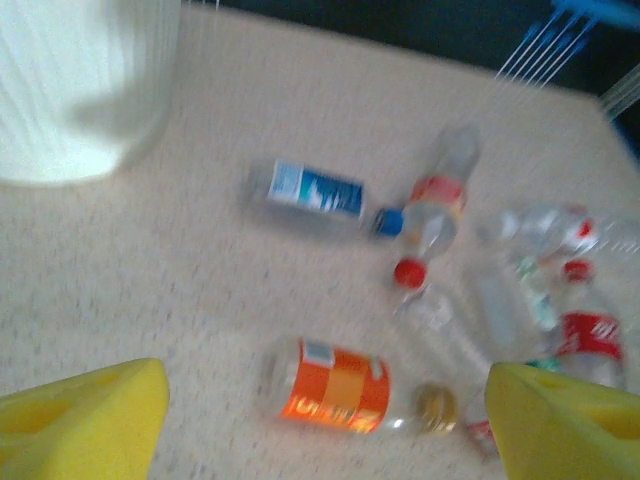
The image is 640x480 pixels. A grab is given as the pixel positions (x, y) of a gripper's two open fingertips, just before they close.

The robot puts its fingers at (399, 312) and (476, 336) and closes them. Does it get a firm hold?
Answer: Yes

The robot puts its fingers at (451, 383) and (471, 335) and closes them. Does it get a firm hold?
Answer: Yes

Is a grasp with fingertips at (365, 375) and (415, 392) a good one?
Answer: No

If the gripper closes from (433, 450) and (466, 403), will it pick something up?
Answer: No

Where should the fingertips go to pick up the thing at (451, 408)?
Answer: [[406, 369], [445, 455]]

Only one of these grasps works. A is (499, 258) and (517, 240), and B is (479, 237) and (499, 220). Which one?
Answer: B

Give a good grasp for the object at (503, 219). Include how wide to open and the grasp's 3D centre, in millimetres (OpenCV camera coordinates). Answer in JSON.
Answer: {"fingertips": [[478, 215], [503, 252]], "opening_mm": 54, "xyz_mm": [207, -7, 469]}

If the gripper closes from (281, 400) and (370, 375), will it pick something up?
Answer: No

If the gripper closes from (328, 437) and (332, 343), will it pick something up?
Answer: Yes

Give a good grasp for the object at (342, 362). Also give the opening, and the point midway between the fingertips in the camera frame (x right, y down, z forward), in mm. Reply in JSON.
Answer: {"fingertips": [[321, 441], [333, 339]], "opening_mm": 77, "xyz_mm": [6, 115, 302]}

